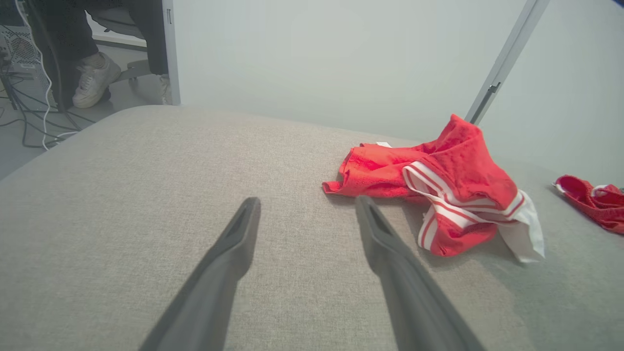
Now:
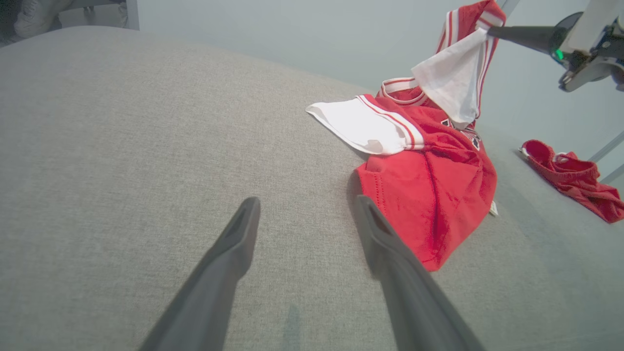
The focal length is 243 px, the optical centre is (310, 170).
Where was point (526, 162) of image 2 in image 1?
[563, 199]
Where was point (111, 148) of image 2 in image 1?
[176, 229]
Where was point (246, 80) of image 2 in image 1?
[280, 147]
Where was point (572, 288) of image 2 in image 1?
out of view
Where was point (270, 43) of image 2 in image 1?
[294, 100]
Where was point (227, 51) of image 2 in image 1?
[260, 119]
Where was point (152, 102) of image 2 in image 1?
[204, 180]
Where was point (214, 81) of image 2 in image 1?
[253, 153]
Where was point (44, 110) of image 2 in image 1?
[118, 197]
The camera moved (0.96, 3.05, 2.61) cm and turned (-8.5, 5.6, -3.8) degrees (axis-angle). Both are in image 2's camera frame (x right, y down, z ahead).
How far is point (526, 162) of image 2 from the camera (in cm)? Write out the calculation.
Same point in image 1: (563, 199)
Lens distortion: too large to triangulate
Depth by eye ≈ 43.9 cm
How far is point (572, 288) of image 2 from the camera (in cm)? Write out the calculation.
Same point in image 1: out of view, so can't triangulate
Depth by eye ≈ 24.6 cm
